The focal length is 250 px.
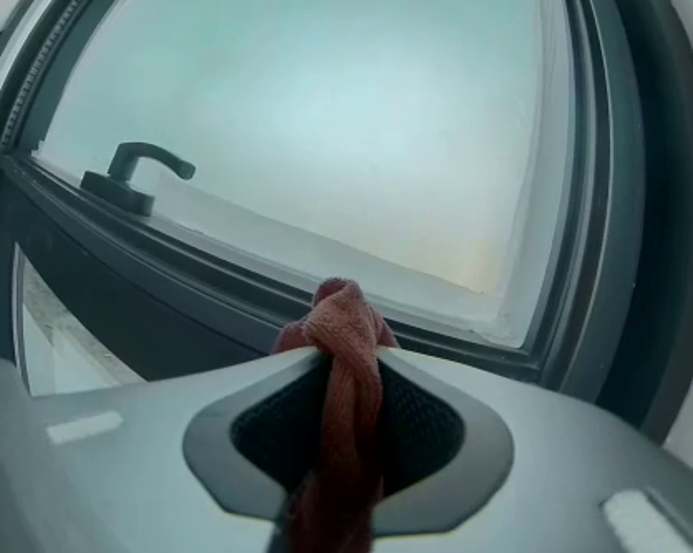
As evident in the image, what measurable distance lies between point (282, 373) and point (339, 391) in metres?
0.024

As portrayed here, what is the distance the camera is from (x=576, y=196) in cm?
12.5

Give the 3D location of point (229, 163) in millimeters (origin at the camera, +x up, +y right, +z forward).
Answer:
(101, -110, 204)

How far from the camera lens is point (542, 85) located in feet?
0.504

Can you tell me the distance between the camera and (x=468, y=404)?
2.43 inches

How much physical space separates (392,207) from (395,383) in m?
0.143

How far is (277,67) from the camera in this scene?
0.619 feet

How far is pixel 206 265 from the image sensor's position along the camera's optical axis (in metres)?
0.149

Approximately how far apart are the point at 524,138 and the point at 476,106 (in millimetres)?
52

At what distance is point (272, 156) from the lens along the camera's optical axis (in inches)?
7.84

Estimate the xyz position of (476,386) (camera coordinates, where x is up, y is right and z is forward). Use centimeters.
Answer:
(-3.4, 3.8, 6.9)

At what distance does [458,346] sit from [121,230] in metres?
0.247

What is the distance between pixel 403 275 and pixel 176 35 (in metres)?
0.412

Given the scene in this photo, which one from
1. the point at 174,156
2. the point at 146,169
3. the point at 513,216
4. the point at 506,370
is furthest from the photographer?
the point at 146,169

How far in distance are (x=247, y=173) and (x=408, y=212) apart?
0.477ft

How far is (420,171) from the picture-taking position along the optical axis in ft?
0.613

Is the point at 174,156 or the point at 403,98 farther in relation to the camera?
the point at 403,98

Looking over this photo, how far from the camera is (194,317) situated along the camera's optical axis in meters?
0.138

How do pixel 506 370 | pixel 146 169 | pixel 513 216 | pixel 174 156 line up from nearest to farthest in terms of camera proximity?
pixel 506 370 < pixel 174 156 < pixel 513 216 < pixel 146 169

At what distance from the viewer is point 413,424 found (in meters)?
0.078

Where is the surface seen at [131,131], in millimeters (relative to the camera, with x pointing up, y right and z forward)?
(161, -265, 217)

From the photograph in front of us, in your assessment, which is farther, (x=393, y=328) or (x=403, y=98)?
(x=403, y=98)

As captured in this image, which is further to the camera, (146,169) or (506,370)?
(146,169)
